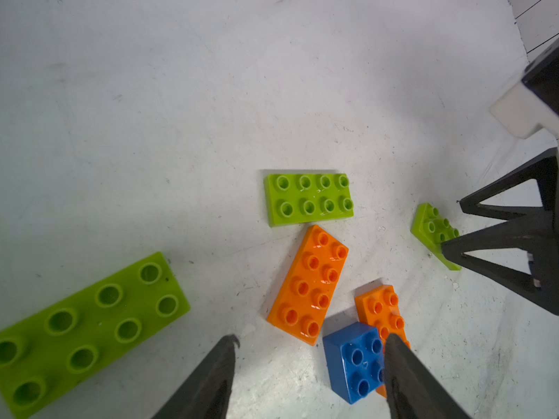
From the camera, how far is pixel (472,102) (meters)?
Somewhere near 0.299m.
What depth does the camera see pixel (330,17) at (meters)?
Estimated at 0.212m.
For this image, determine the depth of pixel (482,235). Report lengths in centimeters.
It's roughly 16.0cm from the lens.
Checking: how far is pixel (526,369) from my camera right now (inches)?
9.5in.
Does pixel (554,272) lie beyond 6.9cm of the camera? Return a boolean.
True
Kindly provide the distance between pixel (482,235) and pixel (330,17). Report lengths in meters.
They're about 0.214m apart.
